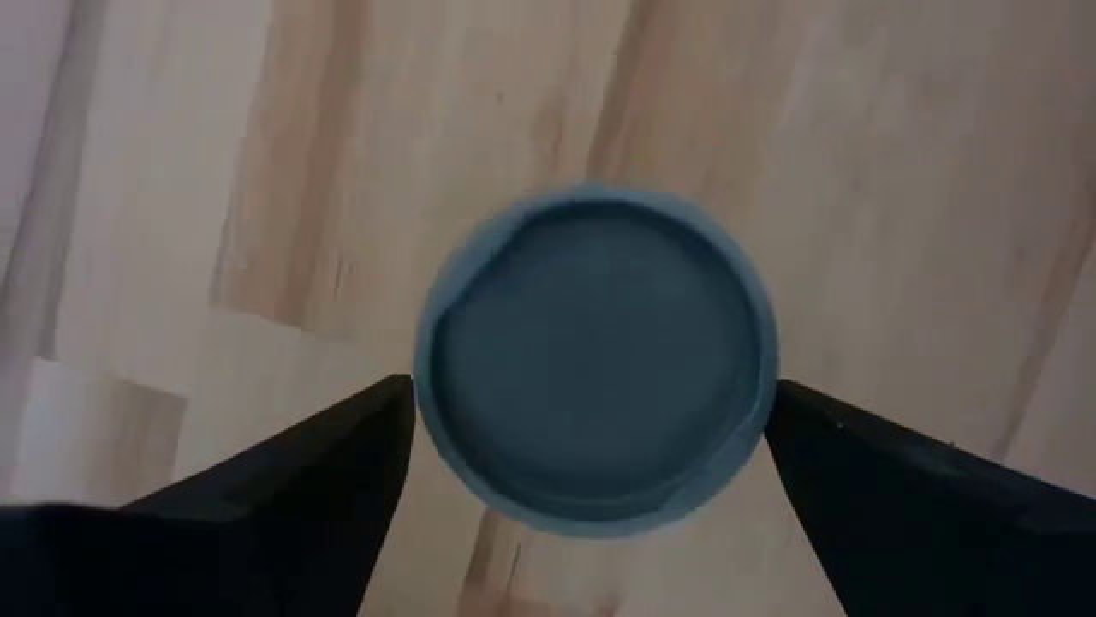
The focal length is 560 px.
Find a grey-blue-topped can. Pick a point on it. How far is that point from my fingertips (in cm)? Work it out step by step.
Where the fingertips would meet: at (603, 410), depth: about 11.0 cm
Grey-blue-topped can: at (595, 345), depth: about 10.0 cm
Forward = object depth - fingertip depth = 10.0 - 11.0 = -1.0 cm
Right of the fingertips: about -0.2 cm
Down from the fingertips: about -1.3 cm
Straight-line distance = sqrt(forward^2 + right^2 + down^2) = sqrt((-1.0)^2 + (-0.2)^2 + (-1.3)^2) = 1.7 cm
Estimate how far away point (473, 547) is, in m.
0.160
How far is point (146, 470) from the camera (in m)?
0.158
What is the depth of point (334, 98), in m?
0.149
